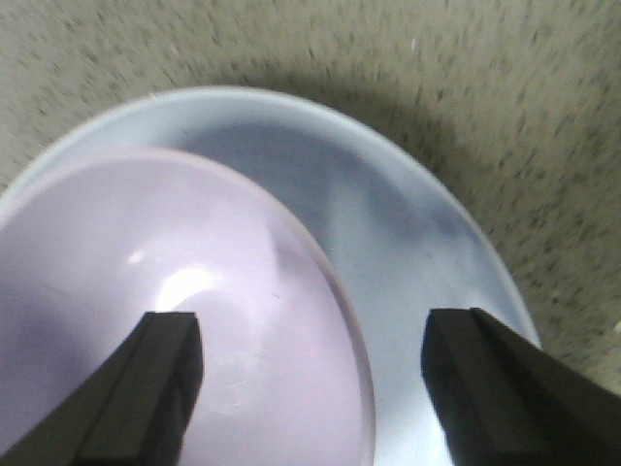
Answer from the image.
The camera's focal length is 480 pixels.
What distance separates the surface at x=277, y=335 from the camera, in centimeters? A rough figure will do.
Around 17 cm.
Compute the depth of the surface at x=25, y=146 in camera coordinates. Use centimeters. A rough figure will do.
Around 22 cm.
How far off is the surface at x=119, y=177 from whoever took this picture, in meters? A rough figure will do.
Around 0.14 m.
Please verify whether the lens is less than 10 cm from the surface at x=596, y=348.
No.
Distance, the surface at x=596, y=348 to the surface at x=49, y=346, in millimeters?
Around 180 mm.
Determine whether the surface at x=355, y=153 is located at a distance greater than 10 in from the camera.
No.
